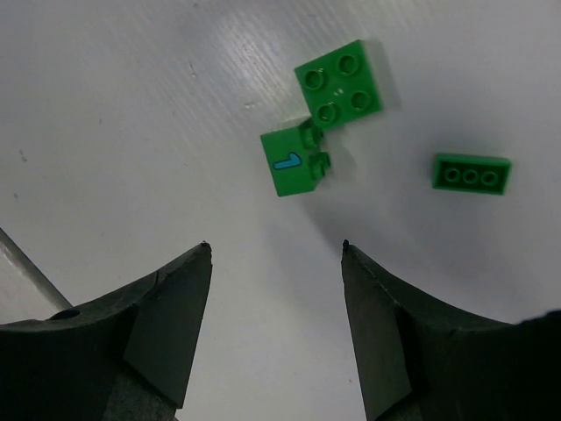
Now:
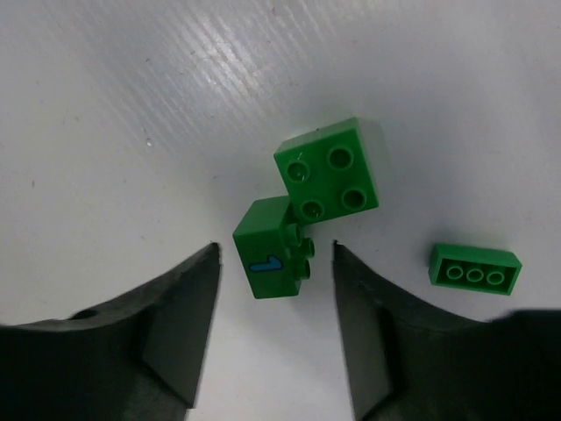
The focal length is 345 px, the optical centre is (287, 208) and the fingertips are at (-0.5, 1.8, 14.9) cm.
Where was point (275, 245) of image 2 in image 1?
[295, 143]
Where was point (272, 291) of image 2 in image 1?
[292, 188]
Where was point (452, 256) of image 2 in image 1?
[449, 158]
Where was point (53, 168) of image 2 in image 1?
[117, 106]
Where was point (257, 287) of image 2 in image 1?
[280, 184]
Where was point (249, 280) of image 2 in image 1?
[273, 177]
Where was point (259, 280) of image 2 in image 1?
[281, 177]
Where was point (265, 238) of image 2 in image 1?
[286, 137]
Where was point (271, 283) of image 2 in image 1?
[291, 180]
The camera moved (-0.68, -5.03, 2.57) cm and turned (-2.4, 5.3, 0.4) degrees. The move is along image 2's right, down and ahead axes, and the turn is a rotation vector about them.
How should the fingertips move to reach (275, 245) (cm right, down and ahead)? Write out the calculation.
In image 1: (295, 143)
Lens distortion: small
With the camera's turn undone = (295, 143) rotated by (2.4, -5.3, -0.4) degrees = (262, 128)
Parallax in y = 128 - 245 = -117 px
Pixels from centre = 128 - 208 = -80 px
Depth = (focal length * move down - pixels from centre * move ahead) / parallax = (345 * (-5.03) - (-80) * 2.57) / (-117) = (-1735.35 - (-205.6)) / (-117) = -1529.75 / (-117) = 13.1 cm
Right of the camera = (x - centre x) * depth / focal length = (275 - 287) * 13.1 / 345 = -0.5 cm
Down from the camera = (y - centre y) * depth / focal length = (245 - 208) * 13.1 / 345 = 1.4 cm
From the fingertips = (right, down, depth) - fingertips = (-0.5, 1.4, 13.1) - (-0.5, 1.8, 14.9) = (0.0, -0.4, -1.8) cm
Between the fingers? maybe
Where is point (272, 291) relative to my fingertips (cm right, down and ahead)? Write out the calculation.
In image 1: (292, 188)
Lens distortion: small
With the camera's turn undone = (292, 188) rotated by (2.4, -5.3, -0.4) degrees = (260, 173)
Parallax in y = 173 - 291 = -118 px
Pixels from centre = 173 - 208 = -35 px
Depth = (focal length * move down - pixels from centre * move ahead) / parallax = (345 * (-5.03) - (-35) * 2.57) / (-118) = (-1735.35 - (-89.95)) / (-118) = -1645.4 / (-118) = 13.9 cm
Right of the camera = (x - centre x) * depth / focal length = (272 - 287) * 13.9 / 345 = -0.6 cm
Down from the camera = (y - centre y) * depth / focal length = (291 - 208) * 13.9 / 345 = 3.3 cm
From the fingertips = (right, down, depth) - fingertips = (-0.6, 3.3, 13.9) - (-0.5, 1.8, 14.9) = (-0.1, 1.5, -1.0) cm
Between the fingers? yes
